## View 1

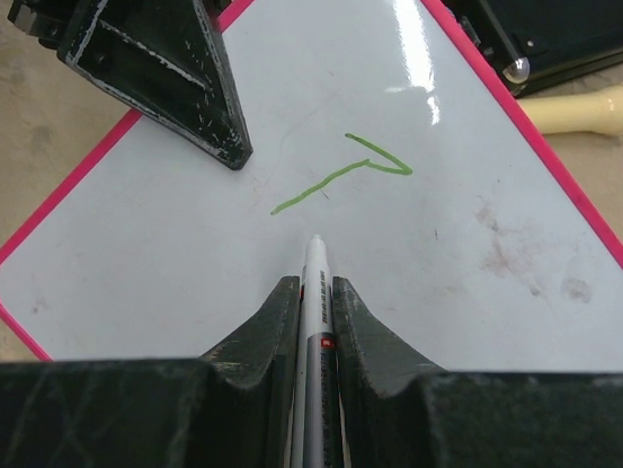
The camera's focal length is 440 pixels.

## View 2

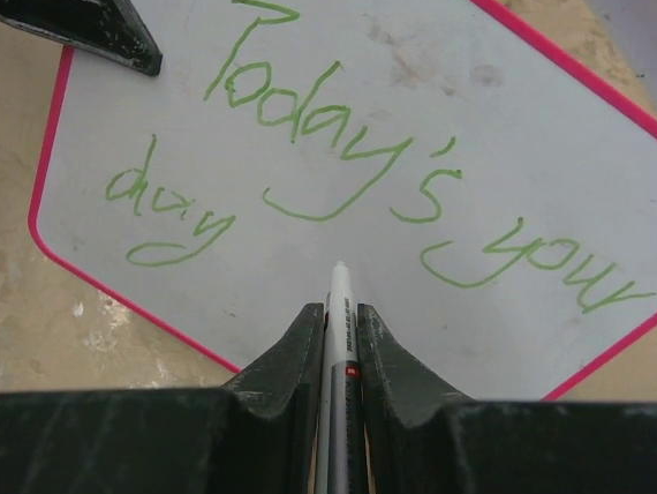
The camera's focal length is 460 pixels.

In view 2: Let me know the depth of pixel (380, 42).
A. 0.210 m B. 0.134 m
A.

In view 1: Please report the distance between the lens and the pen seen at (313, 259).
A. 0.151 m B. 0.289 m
A.

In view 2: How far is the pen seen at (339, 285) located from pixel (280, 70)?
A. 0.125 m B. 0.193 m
A.

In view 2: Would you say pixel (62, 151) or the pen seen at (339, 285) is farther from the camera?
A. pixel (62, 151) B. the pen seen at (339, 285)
A.

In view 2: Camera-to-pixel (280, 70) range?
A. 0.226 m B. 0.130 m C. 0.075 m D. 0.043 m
A.

